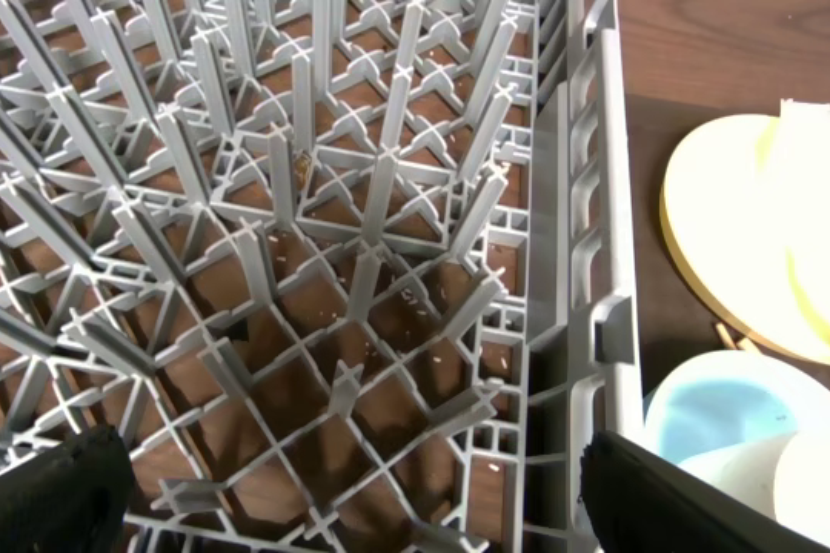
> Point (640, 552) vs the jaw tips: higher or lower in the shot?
Lower
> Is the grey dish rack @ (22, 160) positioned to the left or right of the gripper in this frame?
Left
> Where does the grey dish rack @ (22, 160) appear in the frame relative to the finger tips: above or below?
Above
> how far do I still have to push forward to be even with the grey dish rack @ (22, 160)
0.220 m
